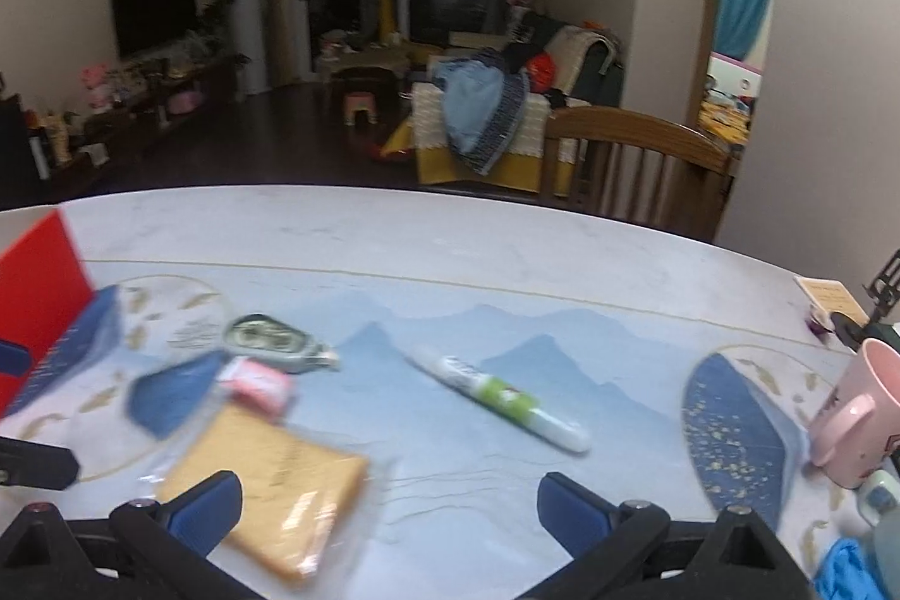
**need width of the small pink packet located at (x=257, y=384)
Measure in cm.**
About 2.9 cm

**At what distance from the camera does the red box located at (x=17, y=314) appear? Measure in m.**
About 0.313 m

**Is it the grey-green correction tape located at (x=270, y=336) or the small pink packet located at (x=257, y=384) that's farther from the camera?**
The grey-green correction tape

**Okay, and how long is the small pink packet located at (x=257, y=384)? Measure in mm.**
About 48 mm

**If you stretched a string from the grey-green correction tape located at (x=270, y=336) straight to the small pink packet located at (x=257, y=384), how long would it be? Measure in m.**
About 0.060 m

